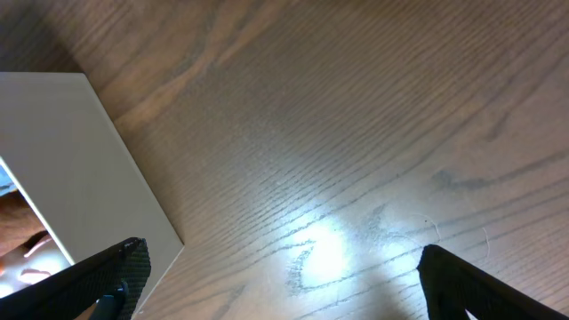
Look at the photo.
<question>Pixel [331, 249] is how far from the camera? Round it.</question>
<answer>27cm</answer>
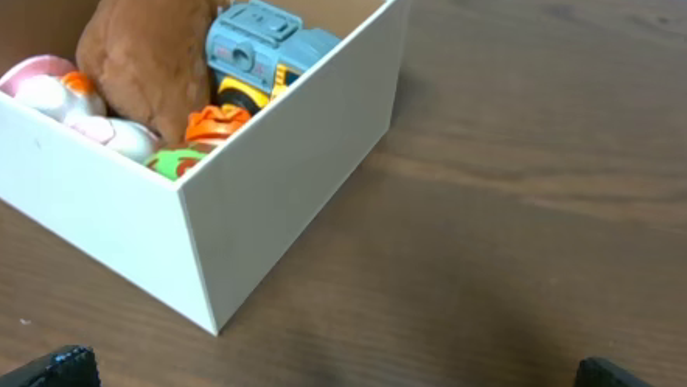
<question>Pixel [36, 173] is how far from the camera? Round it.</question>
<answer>22cm</answer>
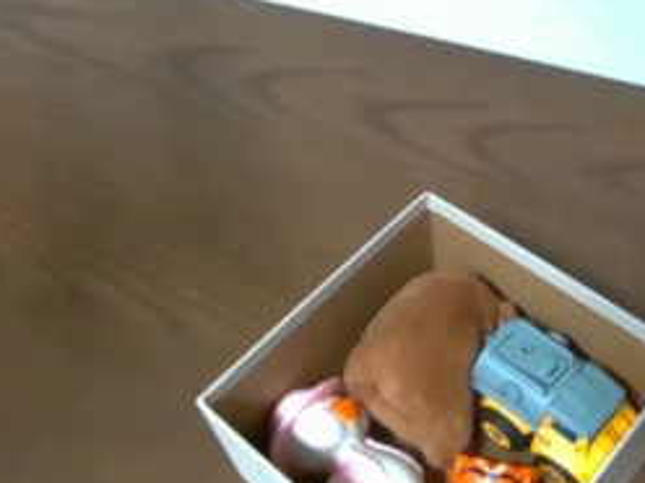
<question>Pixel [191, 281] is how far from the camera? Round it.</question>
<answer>63cm</answer>
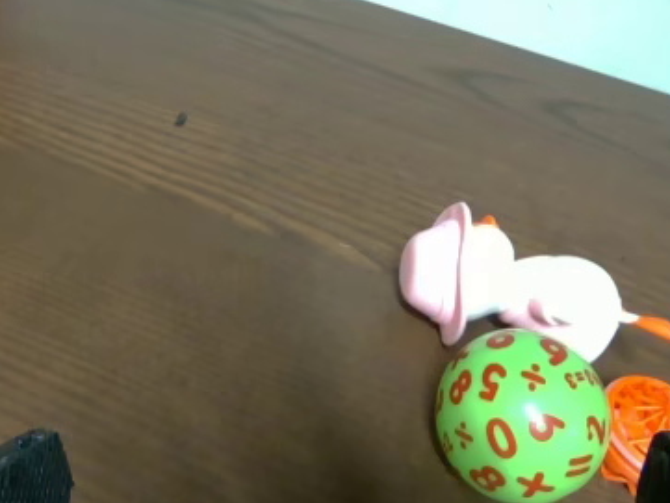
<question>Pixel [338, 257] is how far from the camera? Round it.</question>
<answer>33cm</answer>
